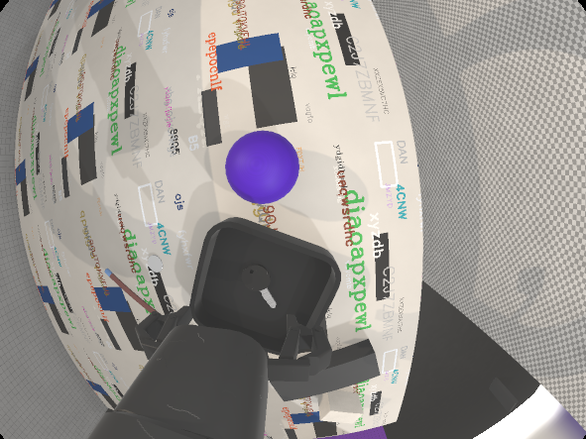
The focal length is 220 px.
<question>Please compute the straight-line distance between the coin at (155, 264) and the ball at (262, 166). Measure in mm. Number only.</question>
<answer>168</answer>
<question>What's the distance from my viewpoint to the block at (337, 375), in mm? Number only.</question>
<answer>205</answer>
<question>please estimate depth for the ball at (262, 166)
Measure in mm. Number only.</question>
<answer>141</answer>
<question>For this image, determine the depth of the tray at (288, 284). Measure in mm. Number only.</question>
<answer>210</answer>
